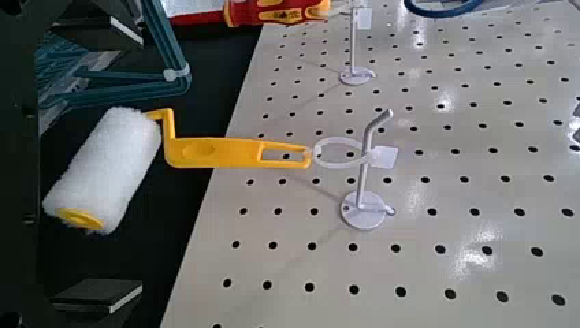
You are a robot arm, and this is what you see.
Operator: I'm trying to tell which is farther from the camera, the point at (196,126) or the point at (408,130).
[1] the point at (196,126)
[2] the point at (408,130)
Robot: 1
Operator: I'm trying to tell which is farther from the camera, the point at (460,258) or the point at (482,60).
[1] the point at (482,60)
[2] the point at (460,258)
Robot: 1
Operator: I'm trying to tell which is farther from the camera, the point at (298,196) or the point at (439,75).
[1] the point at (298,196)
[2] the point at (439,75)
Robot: 2
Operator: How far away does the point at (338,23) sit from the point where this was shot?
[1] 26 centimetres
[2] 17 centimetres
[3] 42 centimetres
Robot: 3
